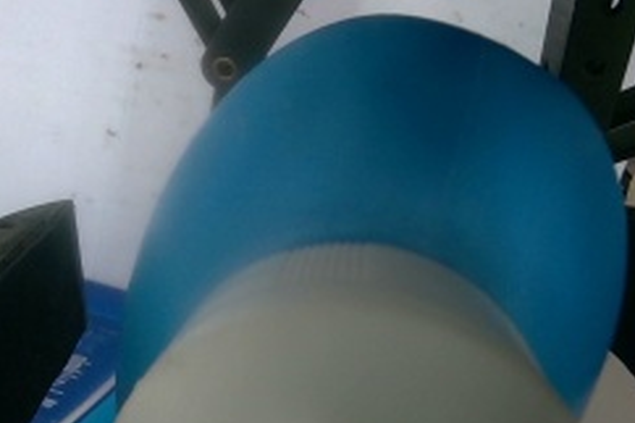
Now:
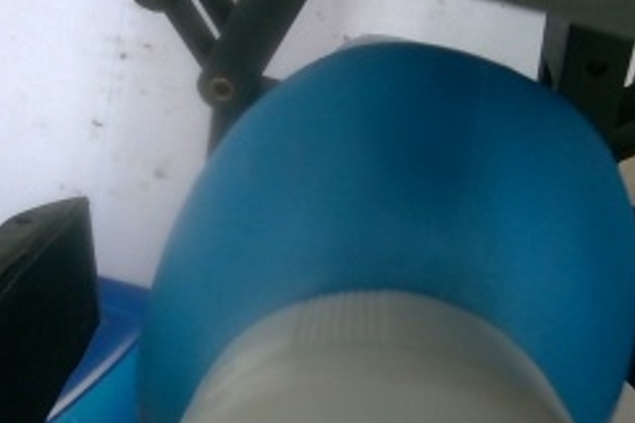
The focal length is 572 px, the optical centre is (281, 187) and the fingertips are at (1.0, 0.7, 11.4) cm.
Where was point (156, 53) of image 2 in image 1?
[172, 64]
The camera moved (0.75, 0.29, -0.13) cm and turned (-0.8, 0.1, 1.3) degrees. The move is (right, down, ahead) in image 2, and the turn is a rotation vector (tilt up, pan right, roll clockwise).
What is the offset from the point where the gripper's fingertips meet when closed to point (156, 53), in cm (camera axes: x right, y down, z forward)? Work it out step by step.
Match in image 1: (172, 64)
Lens distortion: small
Corrected for the turn = (172, 64) rotated by (0.8, -0.1, -1.3) degrees = (168, 58)
Parallax in x = 168 - 156 = 12 px
Pixels from centre = 168 - 281 = -113 px
Depth = (focal length * move right - pixels from centre * move ahead) / parallax = (572 * 0.75 - (-113) * (-0.13)) / 12 = (429 - 14.69) / 12 = 414.31 / 12 = 34.5 cm
Right of the camera = (x - centre x) * depth / focal length = (156 - 281) * 34.5 / 572 = -7.5 cm
Down from the camera = (y - centre y) * depth / focal length = (53 - 187) * 34.5 / 572 = -8.1 cm
From the fingertips = (right, down, depth) - fingertips = (-7.5, -8.1, 34.5) - (1.0, 0.7, 11.4) = (-8.5, -8.8, 23.1) cm
Would closing now pinch that exact spot? no
